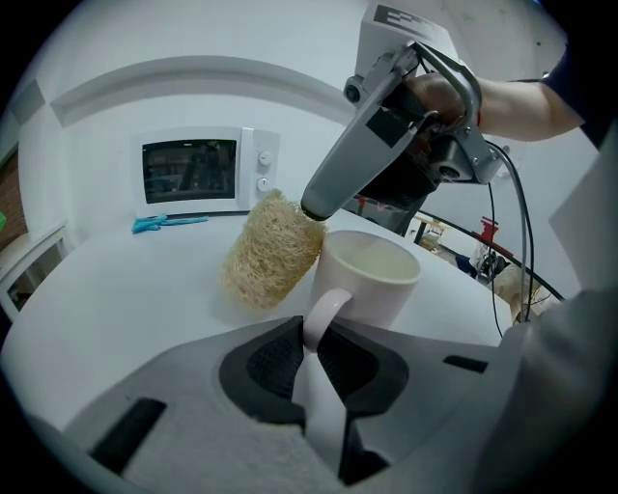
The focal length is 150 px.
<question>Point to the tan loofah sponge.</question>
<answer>(269, 249)</answer>
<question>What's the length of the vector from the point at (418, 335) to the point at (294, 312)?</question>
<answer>It comes to 15.3cm.</answer>
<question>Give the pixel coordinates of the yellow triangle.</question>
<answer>This photo doesn't show any yellow triangle.</answer>
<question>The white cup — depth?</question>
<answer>That's 9.5cm.</answer>
